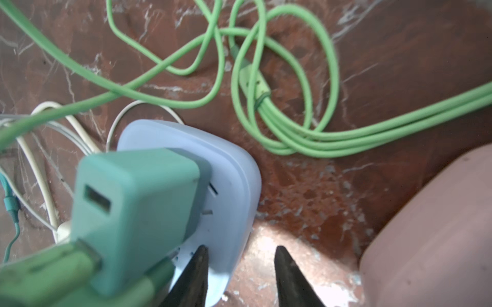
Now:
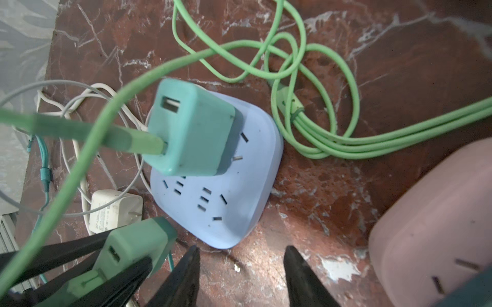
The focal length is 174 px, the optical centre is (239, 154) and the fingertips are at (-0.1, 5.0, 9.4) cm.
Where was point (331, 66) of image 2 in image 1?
[307, 58]
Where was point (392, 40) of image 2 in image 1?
[380, 19]
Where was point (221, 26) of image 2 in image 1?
[173, 17]
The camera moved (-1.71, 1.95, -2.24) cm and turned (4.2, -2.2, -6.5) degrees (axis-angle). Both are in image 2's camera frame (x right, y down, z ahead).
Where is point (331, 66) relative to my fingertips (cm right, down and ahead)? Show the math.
In image 1: (307, 58)
Lens distortion: small
With the camera's turn undone = (307, 58) rotated by (-4.2, 2.2, 6.5) degrees = (322, 81)
Parallax in y = 81 - 66 = 15 px
Pixels from centre = 81 - 154 = -73 px
Depth = (focal length × move down - pixels from centre × move ahead) / parallax = (174 × 1.95 - (-73) × (-2.24)) / 15 = (339.3 - 163.52) / 15 = 175.78 / 15 = 11.7 cm
Right of the camera ≈ 6.2 cm
Down from the camera ≈ -5.5 cm
Offset = (right, down, depth) - fingertips = (6.2, -5.5, 11.7) - (-0.1, 5.0, 9.4) = (6.3, -10.5, 2.3) cm
Would the fingertips close on that exact spot? no
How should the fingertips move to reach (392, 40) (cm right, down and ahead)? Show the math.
In image 1: (380, 19)
Lens distortion: small, but non-square pixels can throw off triangulation
Estimated depth ≈ 10.8 cm
Right of the camera ≈ 9.5 cm
Down from the camera ≈ -6.6 cm
Offset = (right, down, depth) - fingertips = (9.5, -6.6, 10.8) - (-0.1, 5.0, 9.4) = (9.6, -11.6, 1.4) cm
Would the fingertips close on that exact spot? no
